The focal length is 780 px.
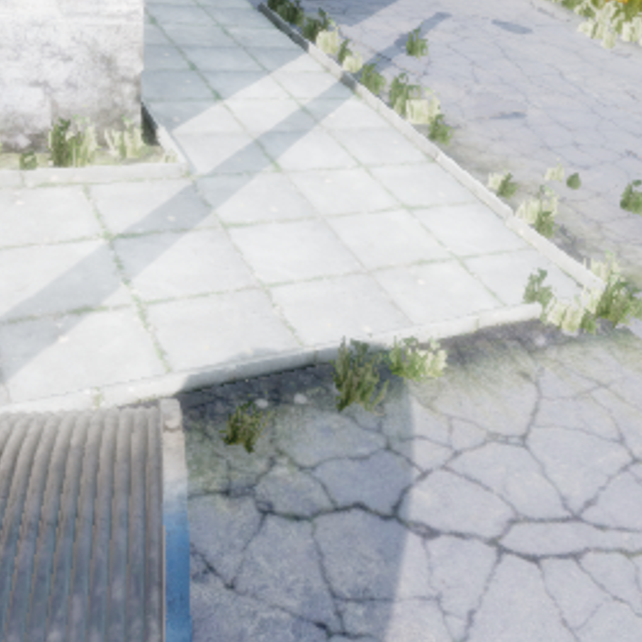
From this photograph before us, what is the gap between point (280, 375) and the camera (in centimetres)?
578

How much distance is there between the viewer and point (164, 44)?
440 inches

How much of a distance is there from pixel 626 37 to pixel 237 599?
16.0 meters

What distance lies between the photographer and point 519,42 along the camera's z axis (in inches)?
574

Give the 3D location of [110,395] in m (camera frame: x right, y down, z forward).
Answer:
(-1.29, 0.44, 5.25)

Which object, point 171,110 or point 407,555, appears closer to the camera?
point 407,555

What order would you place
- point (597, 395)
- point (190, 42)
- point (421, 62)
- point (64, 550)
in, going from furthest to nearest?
point (421, 62) → point (190, 42) → point (597, 395) → point (64, 550)

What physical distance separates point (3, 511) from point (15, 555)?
0.14 metres

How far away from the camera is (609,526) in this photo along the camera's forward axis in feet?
16.3

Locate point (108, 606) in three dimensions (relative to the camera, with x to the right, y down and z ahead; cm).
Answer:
(-47, 64, 193)

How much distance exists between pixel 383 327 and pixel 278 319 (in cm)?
85

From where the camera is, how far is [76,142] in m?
7.75

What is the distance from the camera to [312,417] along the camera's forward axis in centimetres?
547

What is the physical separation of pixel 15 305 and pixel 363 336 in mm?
2547

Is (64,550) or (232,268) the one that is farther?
(232,268)

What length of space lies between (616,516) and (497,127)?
6845mm

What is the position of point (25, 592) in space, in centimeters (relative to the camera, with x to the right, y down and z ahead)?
(-65, 60, 193)

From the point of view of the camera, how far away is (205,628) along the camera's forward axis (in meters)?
4.18

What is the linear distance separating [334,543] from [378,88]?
7.76 meters

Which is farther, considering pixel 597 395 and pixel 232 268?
pixel 232 268

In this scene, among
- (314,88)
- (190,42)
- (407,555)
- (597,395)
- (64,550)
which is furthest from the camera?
(190,42)

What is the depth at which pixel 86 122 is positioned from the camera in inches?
316

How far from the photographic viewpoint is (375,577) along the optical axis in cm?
450
